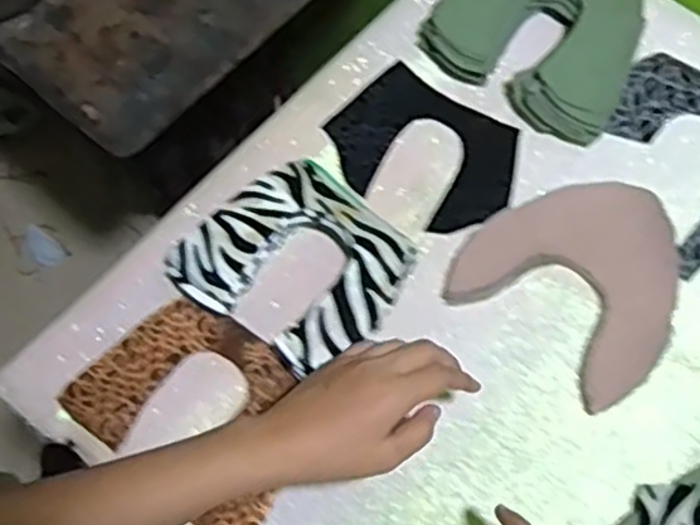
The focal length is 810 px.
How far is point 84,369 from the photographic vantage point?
60.7 cm

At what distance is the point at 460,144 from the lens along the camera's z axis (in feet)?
2.184

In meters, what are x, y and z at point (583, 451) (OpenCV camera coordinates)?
(0.166, 0.134, 0.566)

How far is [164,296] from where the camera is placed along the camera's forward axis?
0.620 m

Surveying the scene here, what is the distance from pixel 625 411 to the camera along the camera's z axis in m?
0.573

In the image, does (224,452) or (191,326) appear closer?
(224,452)

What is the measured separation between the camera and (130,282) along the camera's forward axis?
0.626 meters

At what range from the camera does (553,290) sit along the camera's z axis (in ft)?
1.999

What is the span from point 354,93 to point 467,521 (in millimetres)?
349

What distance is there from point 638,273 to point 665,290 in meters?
0.023

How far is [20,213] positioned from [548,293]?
1.122 m

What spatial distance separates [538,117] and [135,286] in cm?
34.4

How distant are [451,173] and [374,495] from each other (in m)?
0.261

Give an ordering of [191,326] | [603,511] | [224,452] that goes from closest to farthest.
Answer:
[224,452]
[603,511]
[191,326]

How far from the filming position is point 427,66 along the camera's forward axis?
690 mm

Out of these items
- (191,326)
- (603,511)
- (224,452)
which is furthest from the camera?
(191,326)

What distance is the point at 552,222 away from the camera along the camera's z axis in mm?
625

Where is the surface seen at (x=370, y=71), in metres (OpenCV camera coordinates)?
(0.018, -0.160, 0.684)

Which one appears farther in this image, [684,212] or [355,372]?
[684,212]

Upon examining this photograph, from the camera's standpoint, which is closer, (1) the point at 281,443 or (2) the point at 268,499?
(1) the point at 281,443

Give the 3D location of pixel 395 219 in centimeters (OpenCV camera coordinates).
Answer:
(3.7, -3.4, 64.2)

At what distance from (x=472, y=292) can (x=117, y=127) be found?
0.325 meters

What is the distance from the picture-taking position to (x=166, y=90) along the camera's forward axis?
716 millimetres
